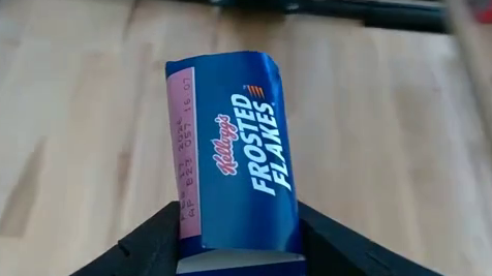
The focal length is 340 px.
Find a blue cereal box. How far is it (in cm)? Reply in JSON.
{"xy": [242, 261], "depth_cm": 8.4}
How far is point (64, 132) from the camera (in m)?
0.389
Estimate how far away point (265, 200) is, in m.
0.085
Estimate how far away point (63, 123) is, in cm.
39.4
